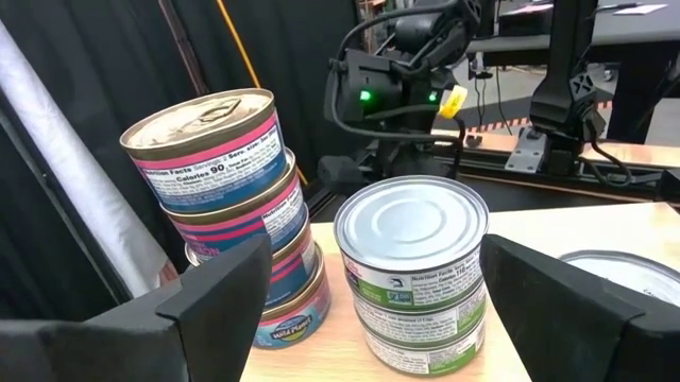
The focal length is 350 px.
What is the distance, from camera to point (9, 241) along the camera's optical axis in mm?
966

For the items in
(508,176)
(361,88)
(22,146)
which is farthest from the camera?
(22,146)

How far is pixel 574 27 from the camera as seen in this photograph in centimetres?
44.8

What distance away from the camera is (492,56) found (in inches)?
36.92

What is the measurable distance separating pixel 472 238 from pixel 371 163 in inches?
9.58

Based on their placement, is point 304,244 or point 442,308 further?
point 304,244

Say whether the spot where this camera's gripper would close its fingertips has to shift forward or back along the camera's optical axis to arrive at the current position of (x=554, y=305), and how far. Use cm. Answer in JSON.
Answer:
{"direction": "back", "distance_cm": 3.6}

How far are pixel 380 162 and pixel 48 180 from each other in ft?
3.70

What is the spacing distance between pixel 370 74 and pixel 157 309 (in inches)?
12.36

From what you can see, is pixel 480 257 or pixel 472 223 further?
pixel 472 223

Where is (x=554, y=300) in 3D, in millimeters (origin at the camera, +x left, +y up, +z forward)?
(-46, -23, 74)

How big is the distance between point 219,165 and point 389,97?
21.8 cm

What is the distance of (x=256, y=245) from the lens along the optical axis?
0.10 meters

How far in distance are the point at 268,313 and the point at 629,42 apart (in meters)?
0.95

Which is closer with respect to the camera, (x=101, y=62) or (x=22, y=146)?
(x=22, y=146)

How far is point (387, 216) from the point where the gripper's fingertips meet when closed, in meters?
0.10

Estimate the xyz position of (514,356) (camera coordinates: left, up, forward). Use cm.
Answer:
(-10.9, -10.2, 21.6)

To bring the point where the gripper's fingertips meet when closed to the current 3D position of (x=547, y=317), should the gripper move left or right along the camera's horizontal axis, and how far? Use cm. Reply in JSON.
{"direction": "right", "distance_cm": 3.6}

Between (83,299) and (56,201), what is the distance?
35.6cm

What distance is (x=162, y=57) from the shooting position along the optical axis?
57.42 inches

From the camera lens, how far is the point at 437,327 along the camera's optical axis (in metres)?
0.19

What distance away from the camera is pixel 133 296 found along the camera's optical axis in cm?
126.1

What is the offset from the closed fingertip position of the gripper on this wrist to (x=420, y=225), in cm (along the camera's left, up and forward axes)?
(-3.4, 0.2, 8.5)

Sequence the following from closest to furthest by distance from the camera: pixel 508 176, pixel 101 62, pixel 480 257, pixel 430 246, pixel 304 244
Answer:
pixel 480 257 → pixel 430 246 → pixel 304 244 → pixel 508 176 → pixel 101 62

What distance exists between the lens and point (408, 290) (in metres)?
0.17

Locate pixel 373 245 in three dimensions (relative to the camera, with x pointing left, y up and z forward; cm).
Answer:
(-1.7, -2.7, 18.7)

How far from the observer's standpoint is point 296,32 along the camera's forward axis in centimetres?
176.5
